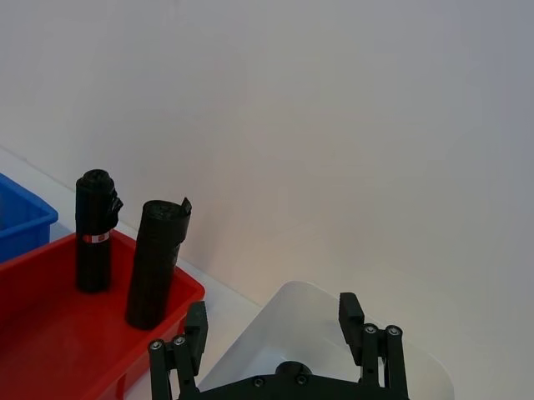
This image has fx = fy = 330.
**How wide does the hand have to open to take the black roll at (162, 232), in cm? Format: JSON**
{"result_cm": 4.3}

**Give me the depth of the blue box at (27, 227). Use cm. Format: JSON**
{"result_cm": 38.8}

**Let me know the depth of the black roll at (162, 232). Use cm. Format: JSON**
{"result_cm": 33.3}

